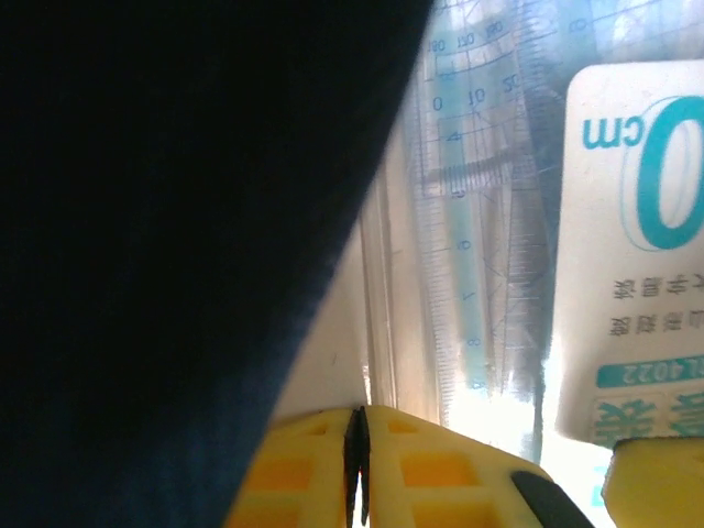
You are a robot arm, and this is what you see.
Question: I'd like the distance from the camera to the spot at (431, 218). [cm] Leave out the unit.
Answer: 10.0

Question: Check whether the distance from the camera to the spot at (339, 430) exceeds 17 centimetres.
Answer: No.

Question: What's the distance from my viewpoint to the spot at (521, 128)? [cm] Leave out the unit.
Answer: 9.5

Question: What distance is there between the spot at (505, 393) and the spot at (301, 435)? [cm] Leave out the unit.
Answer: 5.9

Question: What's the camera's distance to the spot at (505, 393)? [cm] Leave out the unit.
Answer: 10.9

